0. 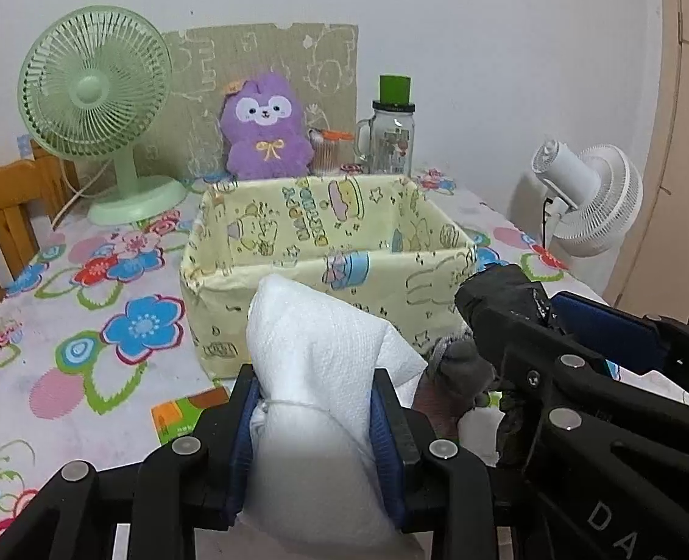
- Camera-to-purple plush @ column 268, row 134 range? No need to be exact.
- approx. 54 centimeters
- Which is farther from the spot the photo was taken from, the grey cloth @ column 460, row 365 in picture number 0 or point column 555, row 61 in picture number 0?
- point column 555, row 61 in picture number 0
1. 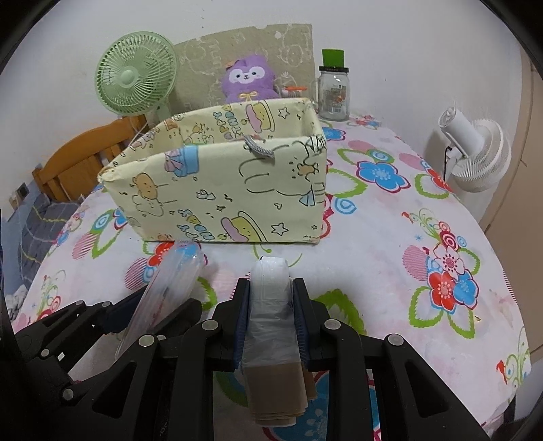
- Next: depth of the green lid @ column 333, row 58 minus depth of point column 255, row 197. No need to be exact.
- approx. 19 centimeters
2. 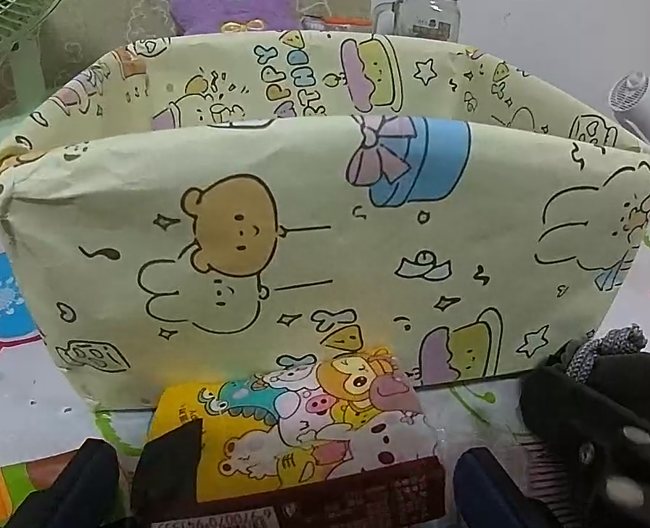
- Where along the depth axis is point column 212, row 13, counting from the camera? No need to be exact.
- approx. 40 centimeters
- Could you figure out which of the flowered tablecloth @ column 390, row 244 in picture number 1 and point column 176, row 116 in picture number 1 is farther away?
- point column 176, row 116 in picture number 1
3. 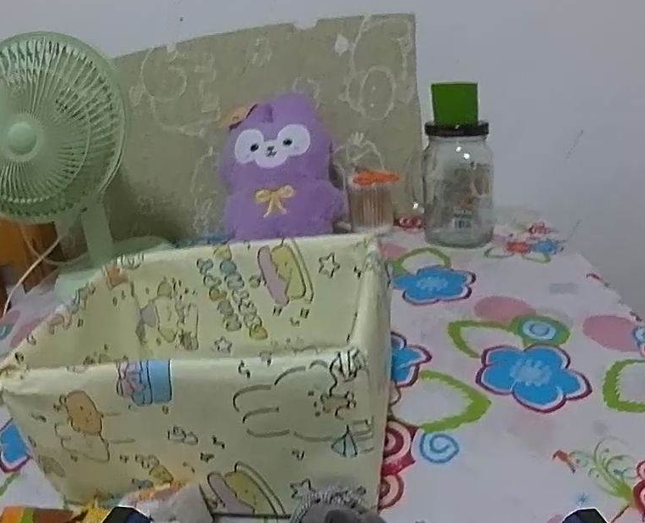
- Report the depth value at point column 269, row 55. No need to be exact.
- approx. 66 centimeters
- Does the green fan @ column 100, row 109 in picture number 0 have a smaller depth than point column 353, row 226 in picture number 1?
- nope
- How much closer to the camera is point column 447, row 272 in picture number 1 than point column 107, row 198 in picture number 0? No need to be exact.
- 38 centimeters
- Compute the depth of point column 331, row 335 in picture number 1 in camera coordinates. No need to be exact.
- approx. 7 centimeters
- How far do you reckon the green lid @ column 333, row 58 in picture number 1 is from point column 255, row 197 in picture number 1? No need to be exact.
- approx. 44 centimeters
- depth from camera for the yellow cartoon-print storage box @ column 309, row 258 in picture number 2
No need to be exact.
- approx. 10 centimeters
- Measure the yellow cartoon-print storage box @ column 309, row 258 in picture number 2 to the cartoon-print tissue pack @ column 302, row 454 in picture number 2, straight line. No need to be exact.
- approx. 4 centimeters
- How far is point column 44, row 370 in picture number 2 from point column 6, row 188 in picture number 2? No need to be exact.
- approx. 11 centimeters
